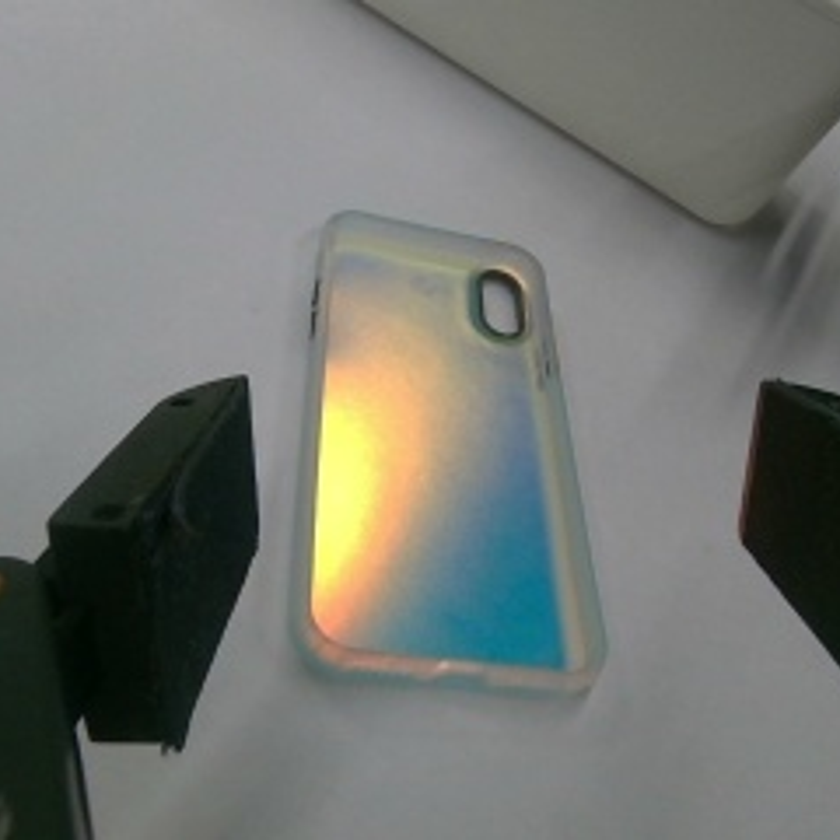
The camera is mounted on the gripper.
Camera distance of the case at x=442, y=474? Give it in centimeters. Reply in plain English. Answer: Approximately 21 cm.
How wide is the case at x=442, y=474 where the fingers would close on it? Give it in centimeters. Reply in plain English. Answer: Just about 8 cm.
